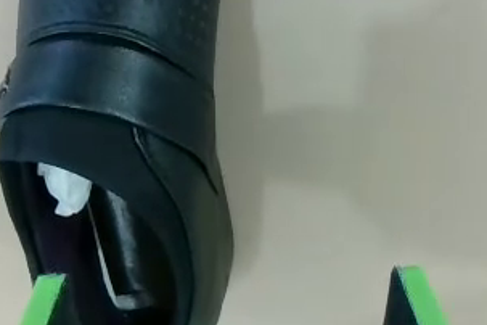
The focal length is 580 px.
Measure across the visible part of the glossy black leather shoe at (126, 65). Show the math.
Actual size ≈ 7.0 cm
Edge pixels: (10, 67), (212, 65)
Size in the image = √((212 - 10)² + (67 - 65)²) = 202 px
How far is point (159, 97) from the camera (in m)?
0.181
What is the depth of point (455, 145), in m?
0.236
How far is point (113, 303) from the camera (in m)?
0.208
